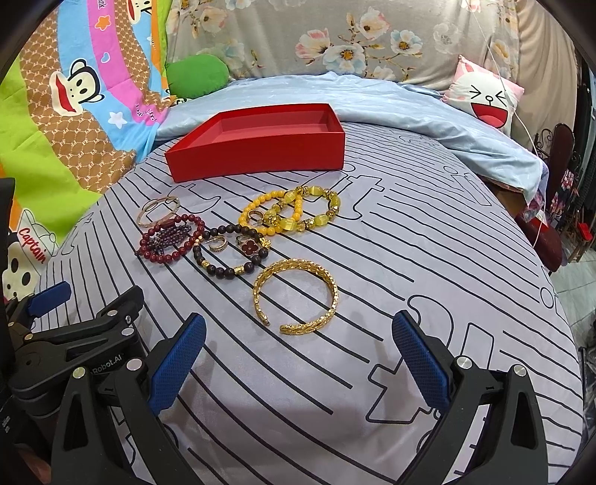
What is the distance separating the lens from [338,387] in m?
0.111

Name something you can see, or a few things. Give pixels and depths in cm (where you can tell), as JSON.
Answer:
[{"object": "red bead bracelet", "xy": [171, 239]}, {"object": "dark bead bracelet", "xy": [231, 254]}, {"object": "bed", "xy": [428, 261], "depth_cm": 17.2}, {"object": "yellow bead bracelets", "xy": [291, 213]}, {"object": "gold cuff bracelet", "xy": [296, 297]}]

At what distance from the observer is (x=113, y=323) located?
0.296 feet

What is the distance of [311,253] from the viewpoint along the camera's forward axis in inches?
7.37

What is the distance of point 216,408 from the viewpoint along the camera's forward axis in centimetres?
10.3

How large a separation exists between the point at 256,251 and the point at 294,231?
39 millimetres

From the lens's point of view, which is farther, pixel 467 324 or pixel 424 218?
pixel 424 218

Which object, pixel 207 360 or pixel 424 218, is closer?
pixel 207 360

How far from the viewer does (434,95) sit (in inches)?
32.45

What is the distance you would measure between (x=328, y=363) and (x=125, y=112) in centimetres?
73.0

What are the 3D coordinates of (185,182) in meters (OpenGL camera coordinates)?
(-0.162, 0.097, -0.290)

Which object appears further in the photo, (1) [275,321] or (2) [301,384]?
(1) [275,321]

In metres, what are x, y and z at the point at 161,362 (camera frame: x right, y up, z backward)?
(-0.051, -0.041, -0.067)

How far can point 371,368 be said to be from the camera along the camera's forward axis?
11.8 cm

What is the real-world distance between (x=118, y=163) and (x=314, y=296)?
20.32 inches

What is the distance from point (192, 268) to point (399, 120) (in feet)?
1.656

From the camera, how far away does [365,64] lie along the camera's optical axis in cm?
88.0

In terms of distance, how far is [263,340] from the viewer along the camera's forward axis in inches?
5.37
